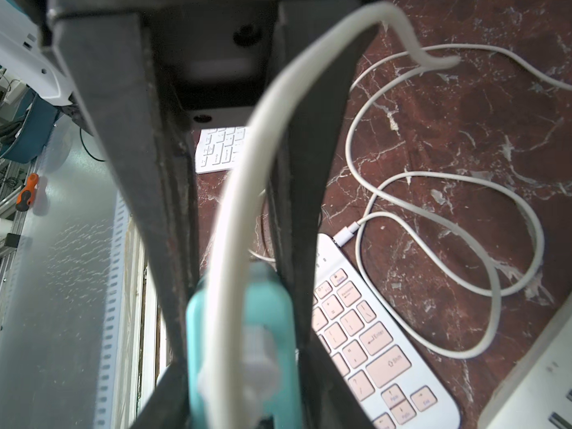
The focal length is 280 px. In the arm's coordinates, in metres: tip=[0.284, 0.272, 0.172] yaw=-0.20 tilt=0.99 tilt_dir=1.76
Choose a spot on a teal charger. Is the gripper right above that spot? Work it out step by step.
Teal charger: at (268, 300)
Where the gripper would land: (350, 328)
Error right in the picture ≈ 0.022 m (measured in the arm's xy plane; from this camera angle, the point appears left of the landing spot)
Error up in the picture ≈ 0.009 m
Picture right, in the arm's axes = (cos(yaw), sin(yaw)) = (cos(-0.20), sin(-0.20)) = (0.980, -0.199)
Picture up, in the arm's axes = (-sin(yaw), cos(yaw)) = (0.199, 0.980)
Move = error right * picture right + error up * picture up = 0.022 * (0.980, -0.199) + 0.009 * (0.199, 0.980) = (0.023, 0.004) m
Goal = tip + move = (0.284, 0.272) + (0.023, 0.004) = (0.307, 0.276) m
Distance to move = sqrt(0.023^2 + 0.004^2) = 0.023 m
Lined up (within 0.02 m)? 0.023 >= 0.02, so no
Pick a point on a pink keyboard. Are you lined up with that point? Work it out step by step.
Pink keyboard: at (404, 398)
Where the gripper would land: (350, 328)
Error right in the picture ≈ 0.031 m
Error up in the picture ≈ -0.040 m
Picture right, in the arm's axes = (cos(yaw), sin(yaw)) = (cos(-0.20), sin(-0.20)) = (0.980, -0.199)
Picture up, in the arm's axes = (-sin(yaw), cos(yaw)) = (0.199, 0.980)
Move = error right * picture right + error up * picture up = 0.031 * (0.980, -0.199) + (-0.040) * (0.199, 0.980) = (0.022, -0.045) m
Goal = tip + move = (0.284, 0.272) + (0.022, -0.045) = (0.306, 0.227) m
Distance to move = sqrt(0.022^2 + (-0.045)^2) = 0.050 m
Lined up (within 0.02 m)? 0.050 >= 0.02, so no
